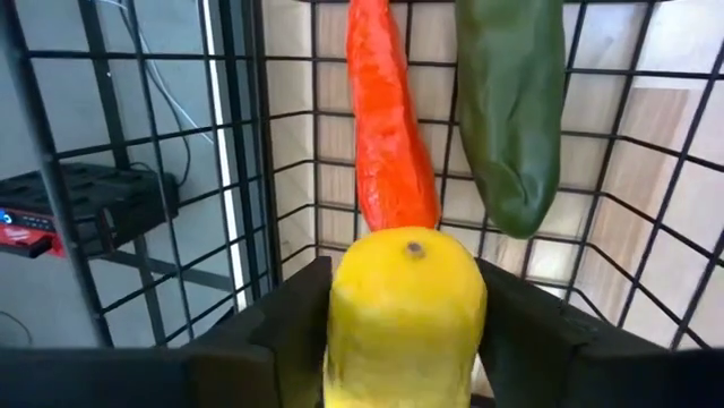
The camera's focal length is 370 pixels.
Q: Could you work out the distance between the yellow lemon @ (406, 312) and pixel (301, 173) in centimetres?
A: 16.4
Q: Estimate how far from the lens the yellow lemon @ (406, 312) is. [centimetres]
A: 7.4
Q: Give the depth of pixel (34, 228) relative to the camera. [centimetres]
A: 103.5
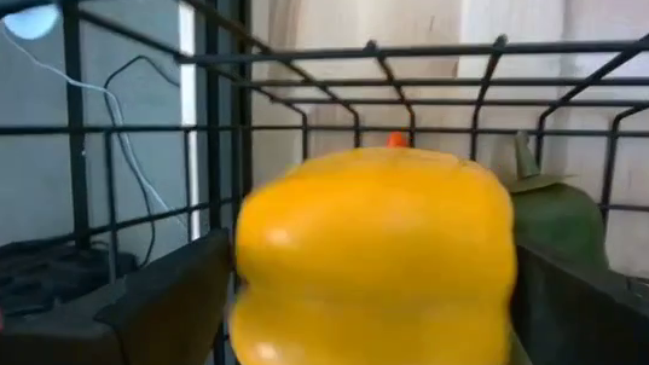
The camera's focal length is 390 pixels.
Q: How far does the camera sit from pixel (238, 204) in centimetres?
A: 19.1
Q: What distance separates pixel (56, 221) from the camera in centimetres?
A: 140.1
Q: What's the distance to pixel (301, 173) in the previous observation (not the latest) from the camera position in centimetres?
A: 22.5
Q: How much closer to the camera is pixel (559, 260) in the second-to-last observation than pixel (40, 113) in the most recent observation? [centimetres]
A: 115.4
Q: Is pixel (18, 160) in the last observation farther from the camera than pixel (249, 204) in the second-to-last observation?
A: Yes
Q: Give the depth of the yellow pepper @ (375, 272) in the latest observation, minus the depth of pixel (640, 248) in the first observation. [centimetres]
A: -10.1
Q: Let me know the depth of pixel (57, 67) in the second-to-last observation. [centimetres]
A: 128.3
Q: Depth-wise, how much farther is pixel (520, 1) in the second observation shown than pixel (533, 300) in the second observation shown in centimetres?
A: 6.6
